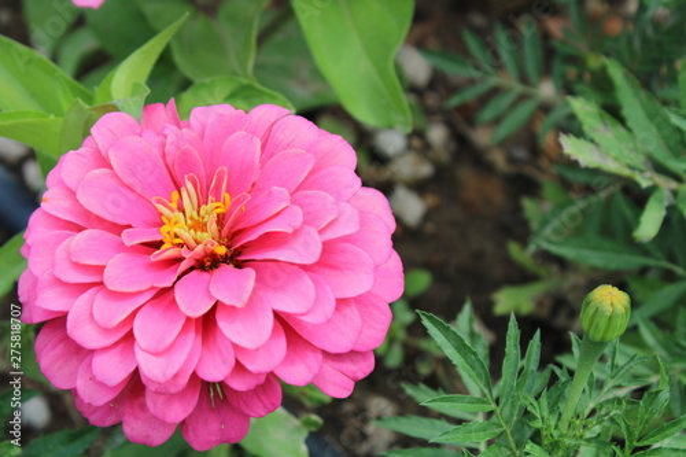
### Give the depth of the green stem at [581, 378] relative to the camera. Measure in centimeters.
30.5 centimeters

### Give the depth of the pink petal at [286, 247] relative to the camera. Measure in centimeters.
30.9 centimeters

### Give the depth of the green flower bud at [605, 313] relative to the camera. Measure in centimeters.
29.0 centimeters

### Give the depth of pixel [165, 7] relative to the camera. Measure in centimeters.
45.7 centimeters

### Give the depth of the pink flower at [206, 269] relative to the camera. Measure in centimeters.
32.6 centimeters

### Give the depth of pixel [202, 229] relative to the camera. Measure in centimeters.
33.3 centimeters

